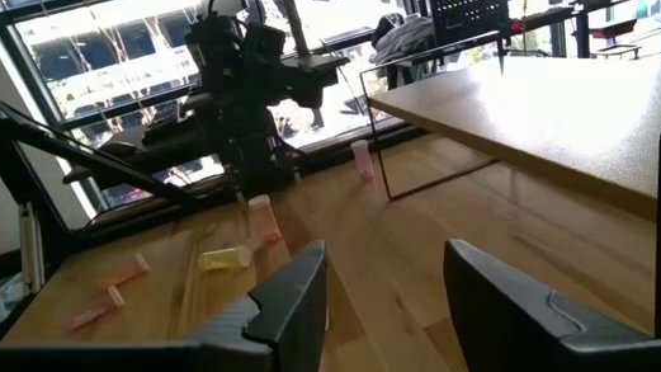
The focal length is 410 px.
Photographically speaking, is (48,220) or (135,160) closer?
(48,220)

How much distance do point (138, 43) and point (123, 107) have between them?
53.1 cm

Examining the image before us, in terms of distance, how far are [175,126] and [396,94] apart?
0.850m

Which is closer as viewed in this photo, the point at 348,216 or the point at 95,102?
the point at 348,216

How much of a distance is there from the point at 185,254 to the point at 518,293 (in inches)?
22.82

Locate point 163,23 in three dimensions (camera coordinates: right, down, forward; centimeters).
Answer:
(-132.9, -129.4, 333.1)

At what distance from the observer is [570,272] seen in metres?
0.348

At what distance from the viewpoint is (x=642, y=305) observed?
29.9cm

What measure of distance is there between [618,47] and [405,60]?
292.4 centimetres

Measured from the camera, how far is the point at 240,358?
0.144ft

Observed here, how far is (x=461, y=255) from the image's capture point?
9.3cm

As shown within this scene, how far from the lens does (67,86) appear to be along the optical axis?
3.345m

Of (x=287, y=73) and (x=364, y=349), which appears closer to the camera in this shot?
(x=364, y=349)

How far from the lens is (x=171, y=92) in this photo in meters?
3.509

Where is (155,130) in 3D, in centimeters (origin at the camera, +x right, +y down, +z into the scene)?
(-48.5, -15.5, 116.7)

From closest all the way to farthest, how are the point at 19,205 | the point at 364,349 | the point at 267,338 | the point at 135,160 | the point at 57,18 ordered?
1. the point at 267,338
2. the point at 364,349
3. the point at 19,205
4. the point at 135,160
5. the point at 57,18

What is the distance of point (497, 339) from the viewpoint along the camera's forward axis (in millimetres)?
75

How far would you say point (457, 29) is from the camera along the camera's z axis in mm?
2329

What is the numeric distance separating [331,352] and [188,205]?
0.484 metres

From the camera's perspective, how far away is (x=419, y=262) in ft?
1.371

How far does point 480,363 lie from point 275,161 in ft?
2.285

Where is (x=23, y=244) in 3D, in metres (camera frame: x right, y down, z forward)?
(-0.472, 0.090, 0.654)

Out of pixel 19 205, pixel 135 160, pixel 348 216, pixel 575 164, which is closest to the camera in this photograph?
pixel 575 164
